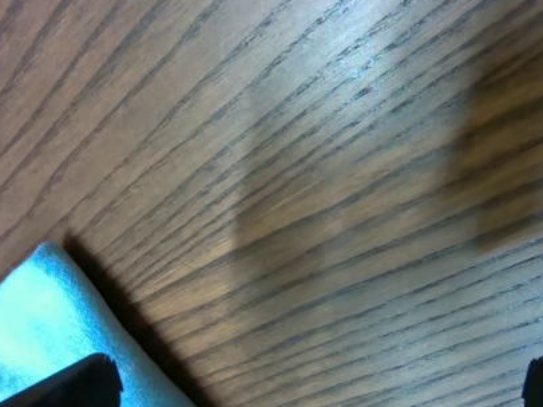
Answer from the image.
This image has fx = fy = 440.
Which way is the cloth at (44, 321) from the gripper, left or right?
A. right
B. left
B
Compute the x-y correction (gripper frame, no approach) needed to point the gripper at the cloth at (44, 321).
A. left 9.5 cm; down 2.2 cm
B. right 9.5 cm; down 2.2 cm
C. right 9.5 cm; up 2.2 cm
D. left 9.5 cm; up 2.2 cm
A
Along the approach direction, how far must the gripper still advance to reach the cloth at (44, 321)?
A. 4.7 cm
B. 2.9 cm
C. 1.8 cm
A
